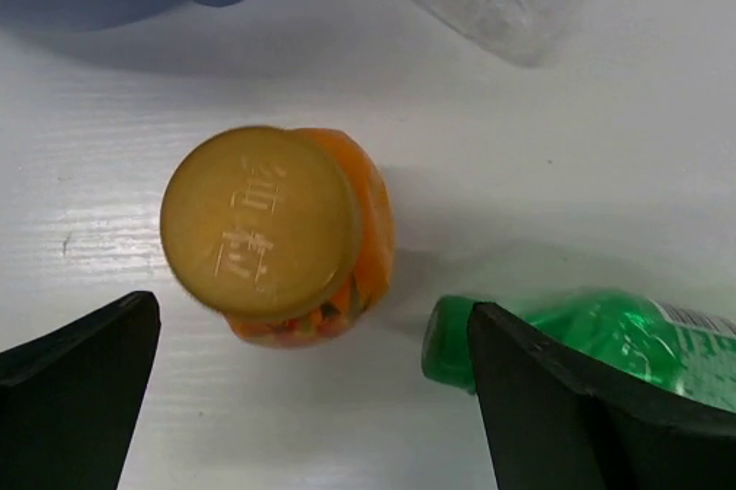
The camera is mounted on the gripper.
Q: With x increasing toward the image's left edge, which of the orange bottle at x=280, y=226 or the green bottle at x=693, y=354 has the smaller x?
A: The green bottle.
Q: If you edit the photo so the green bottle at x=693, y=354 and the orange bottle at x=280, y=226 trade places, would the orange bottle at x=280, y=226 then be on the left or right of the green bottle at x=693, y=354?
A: Right.
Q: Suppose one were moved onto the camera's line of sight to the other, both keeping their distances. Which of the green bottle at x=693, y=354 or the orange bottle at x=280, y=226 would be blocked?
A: The green bottle.
